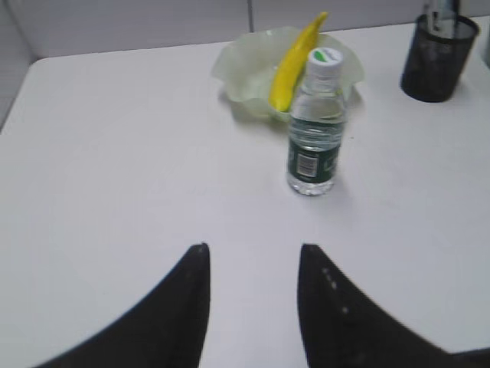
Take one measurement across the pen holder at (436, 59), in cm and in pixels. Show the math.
Physical size ~ 7.6 cm
Opposite edges: (409, 50), (464, 64)
Apparent size = sqrt((464 - 409)**2 + (64 - 50)**2) = 57 px
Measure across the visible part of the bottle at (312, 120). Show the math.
Physical size ~ 5.6 cm
Opposite edges: (291, 119), (344, 123)
Apparent size = sqrt((344 - 291)**2 + (123 - 119)**2) = 53 px
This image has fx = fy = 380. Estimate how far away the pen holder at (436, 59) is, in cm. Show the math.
Distance = focal length * physical size / apparent size = 380 * 7.6 / 57 = 50.7 cm
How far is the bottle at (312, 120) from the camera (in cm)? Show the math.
Distance = focal length * physical size / apparent size = 380 * 5.6 / 53 = 40.2 cm
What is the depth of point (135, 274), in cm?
38.8
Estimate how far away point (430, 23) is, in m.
0.54
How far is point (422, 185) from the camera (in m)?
0.46
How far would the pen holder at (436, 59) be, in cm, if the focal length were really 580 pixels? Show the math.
Distance = focal length * physical size / apparent size = 580 * 7.6 / 57 = 77.3 cm
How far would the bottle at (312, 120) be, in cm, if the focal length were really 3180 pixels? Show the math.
Distance = focal length * physical size / apparent size = 3180 * 5.6 / 53 = 336.0 cm
